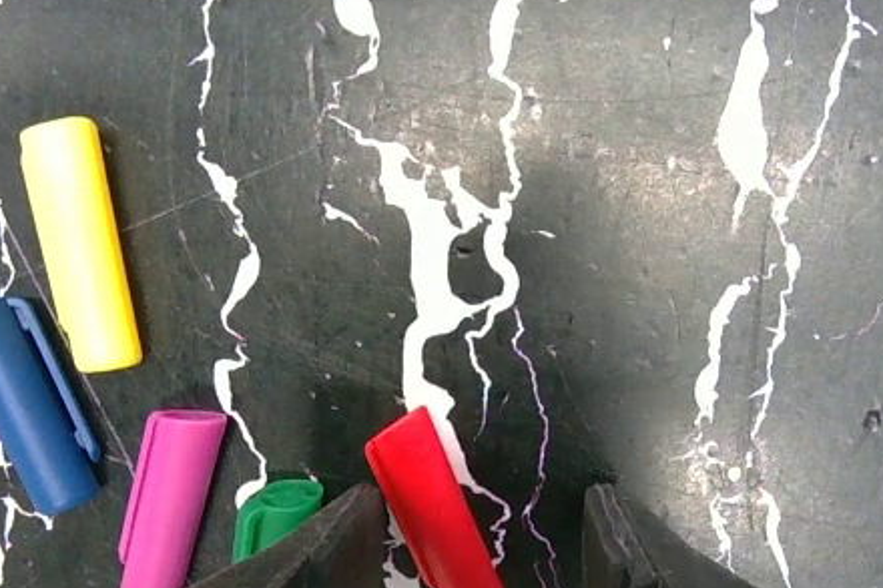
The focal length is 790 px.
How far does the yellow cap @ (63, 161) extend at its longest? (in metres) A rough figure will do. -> It measures roughly 0.04 metres.
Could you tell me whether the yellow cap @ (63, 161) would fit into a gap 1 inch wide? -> Yes.
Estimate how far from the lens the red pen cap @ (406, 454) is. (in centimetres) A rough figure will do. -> Close to 14 centimetres.
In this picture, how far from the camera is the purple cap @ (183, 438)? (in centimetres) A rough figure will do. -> About 14 centimetres.
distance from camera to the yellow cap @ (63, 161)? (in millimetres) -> About 128 millimetres.
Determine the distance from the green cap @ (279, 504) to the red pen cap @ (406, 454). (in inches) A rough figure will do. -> Approximately 1 inch.
